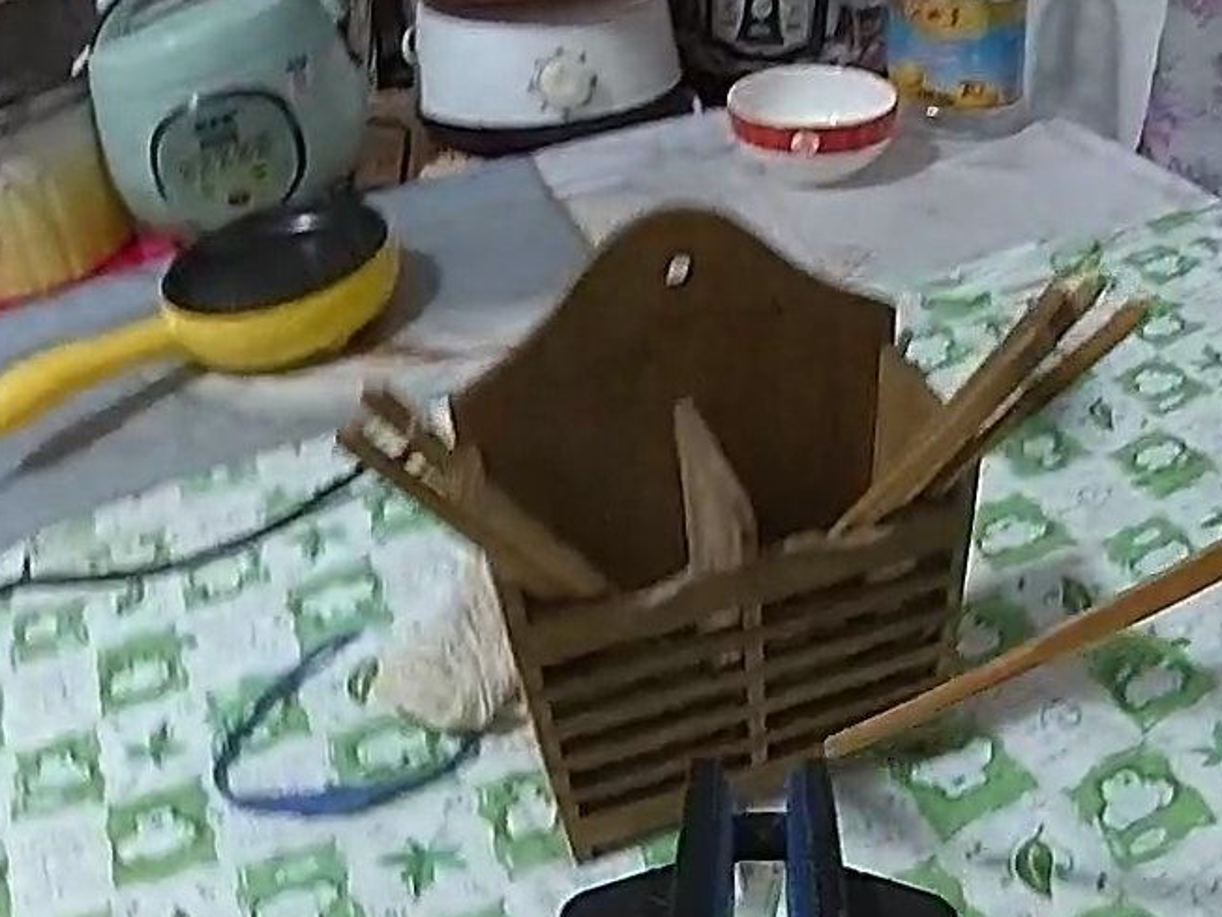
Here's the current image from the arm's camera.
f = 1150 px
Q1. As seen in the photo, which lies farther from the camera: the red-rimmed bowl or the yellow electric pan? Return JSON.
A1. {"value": "red-rimmed bowl"}

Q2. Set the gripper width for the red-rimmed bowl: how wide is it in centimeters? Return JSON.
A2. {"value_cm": 11.3}

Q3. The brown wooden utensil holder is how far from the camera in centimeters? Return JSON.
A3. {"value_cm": 34.8}

